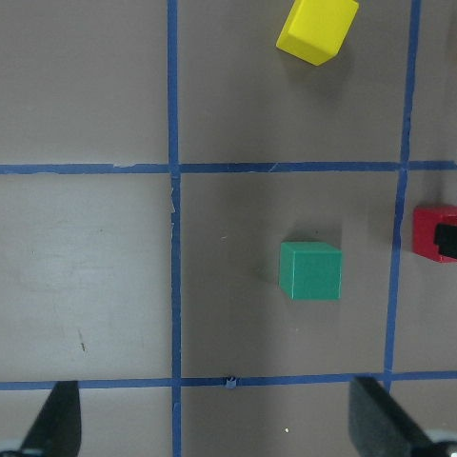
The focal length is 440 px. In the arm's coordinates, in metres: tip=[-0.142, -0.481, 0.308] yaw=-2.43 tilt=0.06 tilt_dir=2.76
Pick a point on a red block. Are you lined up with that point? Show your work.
Red block: pixel (427, 216)
Going straight down, the gripper lands at: (181, 238)
Offset right in the picture ≈ 0.251 m
Offset up in the picture ≈ 0.024 m
Picture right, in the arm's axes = (cos(yaw), sin(yaw)) = (cos(-2.43), sin(-2.43)) = (-0.757, -0.653)
Picture up, in the arm's axes = (-sin(yaw), cos(yaw)) = (0.653, -0.757)
Move = offset right × picture right + offset up × picture up = 0.251 × (-0.757, -0.653) + 0.024 × (0.653, -0.757) = (-0.174, -0.182) m
New position = tip + move = (-0.142, -0.481) + (-0.174, -0.182) = (-0.316, -0.663) m
Length of the move = √((-0.174)² + (-0.182)²) = 0.252 m
Lined up (within 0.02 m)? 0.252 ≥ 0.02, so no
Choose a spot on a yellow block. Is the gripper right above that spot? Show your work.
Yellow block: pixel (317, 26)
Going straight down, the gripper lands at: (181, 238)
Offset right in the picture ≈ 0.121 m
Offset up in the picture ≈ 0.200 m
Picture right, in the arm's axes = (cos(yaw), sin(yaw)) = (cos(-2.43), sin(-2.43)) = (-0.757, -0.653)
Picture up, in the arm's axes = (-sin(yaw), cos(yaw)) = (0.653, -0.757)
Move = offset right × picture right + offset up × picture up = 0.121 × (-0.757, -0.653) + 0.200 × (0.653, -0.757) = (0.039, -0.230) m
New position = tip + move = (-0.142, -0.481) + (0.039, -0.230) = (-0.103, -0.711) m
Length of the move = √(0.039² + (-0.230)²) = 0.233 m
Lined up (within 0.02 m)? 0.233 ≥ 0.02, so no
